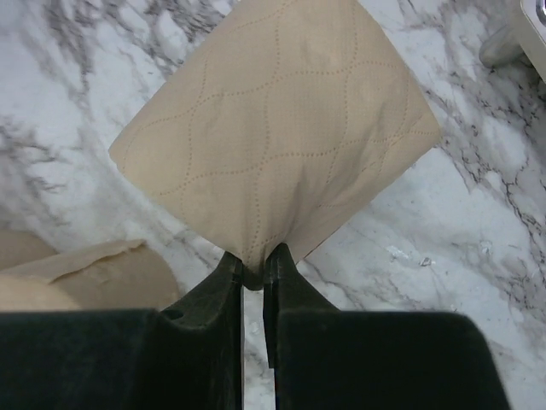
Report the depth value at the surface at (337, 187).
A: 12.9 centimeters
B: 51.3 centimeters
C: 32.4 centimeters
D: 20.4 centimeters
Answer: A: 12.9 centimeters
How far away does the surface at (222, 229) sit from the point where this was shot?
A: 7.8 centimeters
B: 12.0 centimeters
Answer: B: 12.0 centimeters
Give the depth of the surface at (218, 286) relative to the camera.
A: 5.2 centimeters
B: 9.3 centimeters
Answer: B: 9.3 centimeters
Estimate the camera's range to the surface at (409, 208).
A: 4.1 centimeters
B: 13.9 centimeters
C: 7.6 centimeters
D: 25.4 centimeters
Answer: D: 25.4 centimeters
Depth of the surface at (221, 225) from the viewer?
A: 12.0 centimeters
B: 8.1 centimeters
C: 17.7 centimeters
Answer: A: 12.0 centimeters
At what distance from the camera does the surface at (96, 253) appear?
A: 22.6 centimeters
B: 12.9 centimeters
Answer: A: 22.6 centimeters
